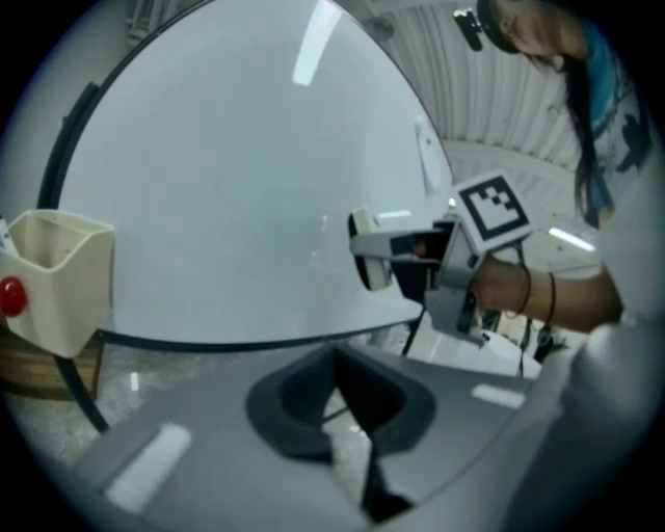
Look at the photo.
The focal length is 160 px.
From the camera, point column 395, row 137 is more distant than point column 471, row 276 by 24 cm.
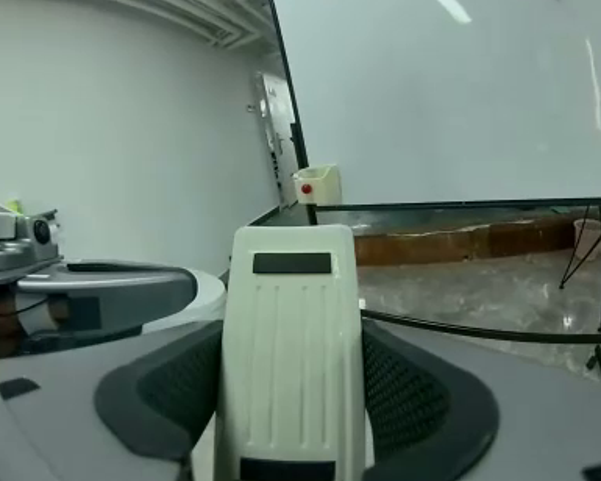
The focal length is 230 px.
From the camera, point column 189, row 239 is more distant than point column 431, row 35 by 166 cm.
